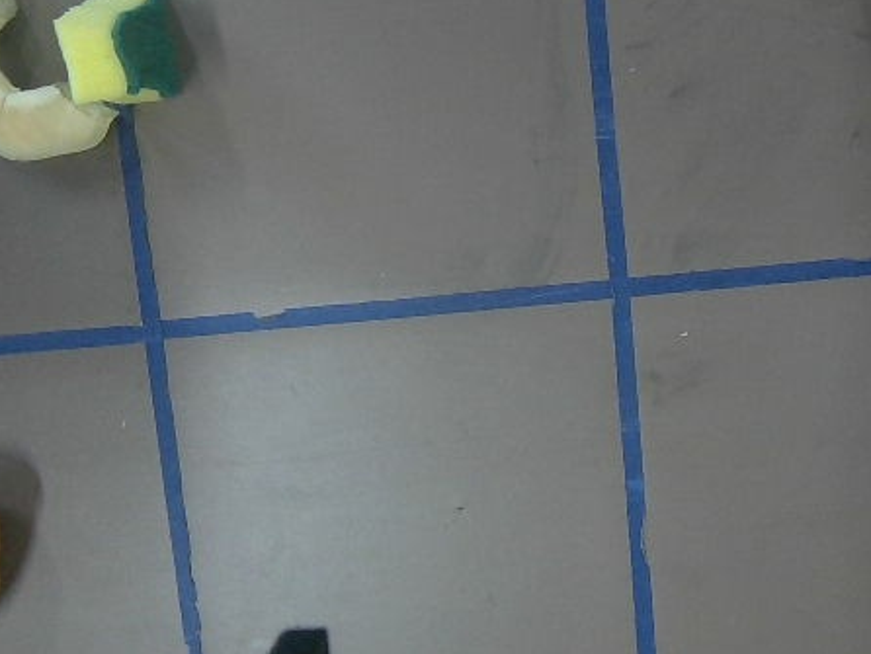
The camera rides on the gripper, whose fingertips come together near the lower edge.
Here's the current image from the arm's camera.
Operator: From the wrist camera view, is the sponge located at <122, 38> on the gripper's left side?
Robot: Yes
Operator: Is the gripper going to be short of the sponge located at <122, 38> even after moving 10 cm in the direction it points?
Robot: Yes
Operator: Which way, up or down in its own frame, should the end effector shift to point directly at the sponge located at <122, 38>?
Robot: Up
